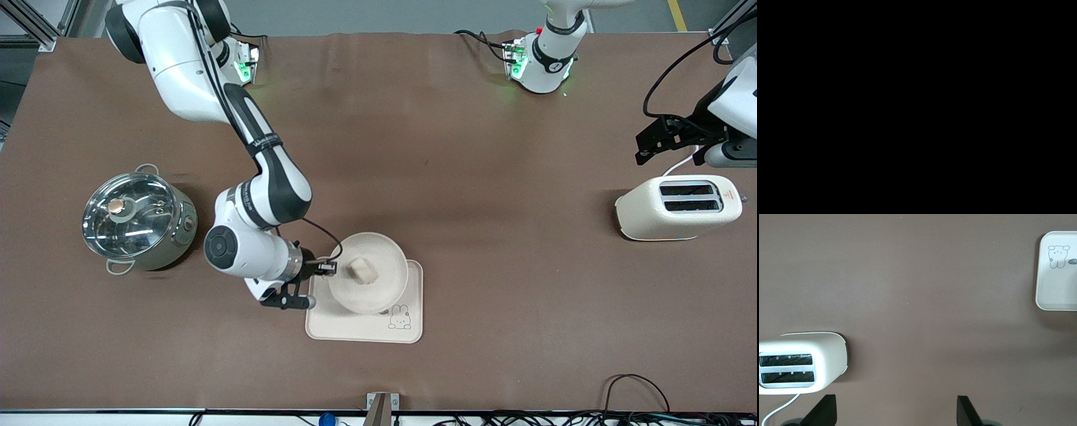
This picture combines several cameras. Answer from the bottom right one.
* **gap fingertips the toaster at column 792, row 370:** 44 cm.
